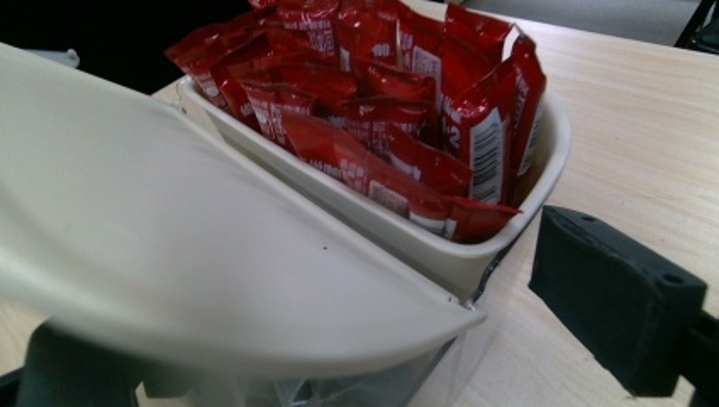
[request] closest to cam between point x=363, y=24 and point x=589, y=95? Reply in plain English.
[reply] Point x=363, y=24 is closer.
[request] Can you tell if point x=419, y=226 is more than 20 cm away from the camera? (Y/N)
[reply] N
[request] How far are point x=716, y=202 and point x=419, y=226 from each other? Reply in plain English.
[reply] Best guess: 25 cm.
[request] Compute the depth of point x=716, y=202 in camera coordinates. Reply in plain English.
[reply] Roughly 23 cm.
